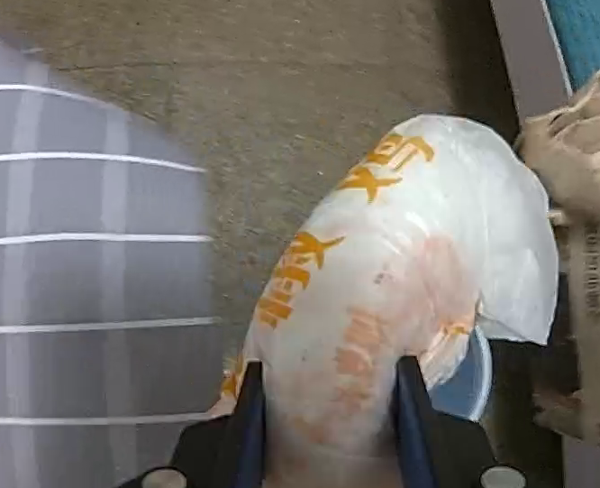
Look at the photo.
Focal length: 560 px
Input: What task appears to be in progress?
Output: The gripper appears to be picking up or moving a crumpled, printed wrapper or bag.
Input: Estimate the distance from the camera to the spot at pixel x=94, y=328. In inches, please. Roughly is fine.
Output: approx. 7 inches
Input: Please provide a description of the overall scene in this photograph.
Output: A gripper with two dark fingers is positioned around a crumpled, whitish wrapper or bag bearing orange lettering, above a brownish floor. A grey surface with white lines occupies the left side, while crumpled brown material and part of a pale blue rounded object appear on the right.
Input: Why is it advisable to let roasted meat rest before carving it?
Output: Resting allows the juices to redistribute and thicken slightly, so that less liquid is lost when the meat is carved.
Input: Depth of the point seen at x=396, y=285 from the viewer? In inches, please. Roughly is fine.
Output: approx. 5 inches
Input: Which is further off, the spot at pixel x=68, y=418 or the spot at pixel x=382, y=91?
Output: the spot at pixel x=382, y=91
Input: distance between the spot at pixel x=323, y=172 and the spot at pixel x=405, y=234? In inches, please. Roughly is fine.
Output: approx. 34 inches
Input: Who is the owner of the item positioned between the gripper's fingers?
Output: The photograph does not show who owns the item, so I cannot tell.
